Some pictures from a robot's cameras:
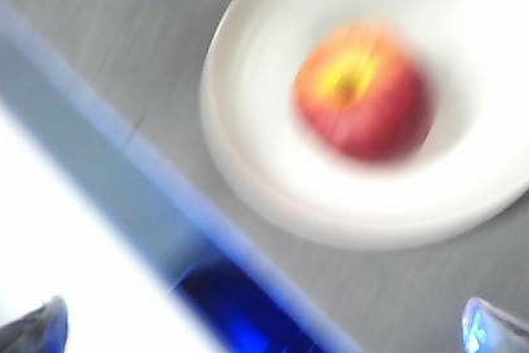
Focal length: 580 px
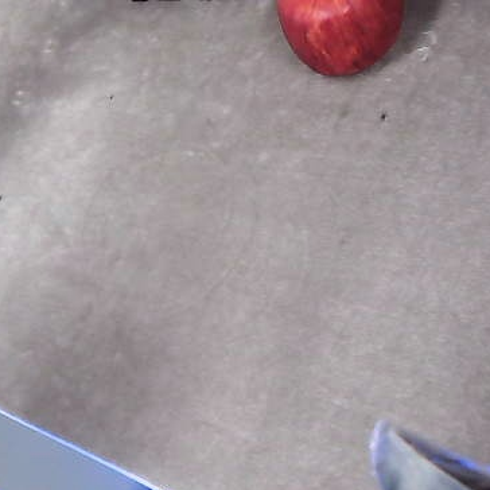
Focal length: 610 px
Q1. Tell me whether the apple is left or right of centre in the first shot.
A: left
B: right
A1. B: right

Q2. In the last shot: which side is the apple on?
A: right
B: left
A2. A: right

